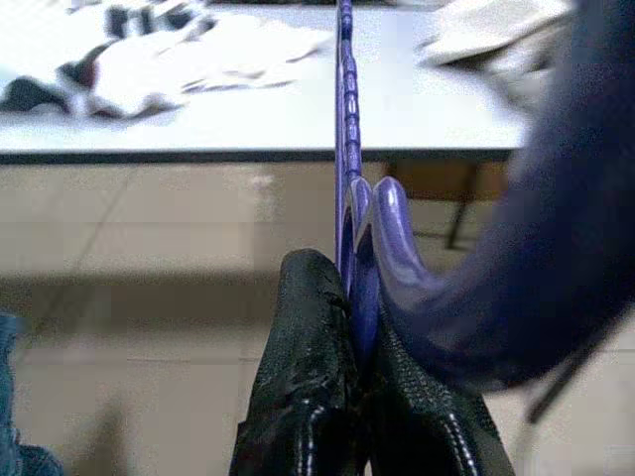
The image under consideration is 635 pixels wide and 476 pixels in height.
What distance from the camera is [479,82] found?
0.456 m

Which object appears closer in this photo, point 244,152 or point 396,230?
point 396,230

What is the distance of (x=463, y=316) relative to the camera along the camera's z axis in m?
0.058

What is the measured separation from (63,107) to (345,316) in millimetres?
439

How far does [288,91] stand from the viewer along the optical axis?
448 mm

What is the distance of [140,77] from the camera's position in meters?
0.396

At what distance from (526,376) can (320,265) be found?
4.0 cm

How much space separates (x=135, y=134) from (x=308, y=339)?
36.8cm

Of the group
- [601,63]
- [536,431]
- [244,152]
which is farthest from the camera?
[536,431]

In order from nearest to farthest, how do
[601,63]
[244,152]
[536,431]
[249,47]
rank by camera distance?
[601,63] → [244,152] → [249,47] → [536,431]

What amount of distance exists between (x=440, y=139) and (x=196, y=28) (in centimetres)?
35.3

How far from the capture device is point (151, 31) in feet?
1.640

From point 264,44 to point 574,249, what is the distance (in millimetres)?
545

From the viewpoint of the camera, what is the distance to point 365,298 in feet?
0.233

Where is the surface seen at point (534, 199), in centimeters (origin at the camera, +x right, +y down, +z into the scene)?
(2.8, -0.4, 5.1)

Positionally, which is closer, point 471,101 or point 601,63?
point 601,63

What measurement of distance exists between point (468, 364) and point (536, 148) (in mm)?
31

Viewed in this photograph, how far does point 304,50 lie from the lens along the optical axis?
0.552 m

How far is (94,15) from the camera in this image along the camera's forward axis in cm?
49.0

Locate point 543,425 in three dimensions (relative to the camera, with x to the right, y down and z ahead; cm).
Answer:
(47.2, 40.1, 83.6)

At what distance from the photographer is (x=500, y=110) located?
0.399m

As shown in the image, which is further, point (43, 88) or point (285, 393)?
point (43, 88)

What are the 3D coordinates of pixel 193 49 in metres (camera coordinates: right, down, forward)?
(-0.150, -0.225, 0.483)
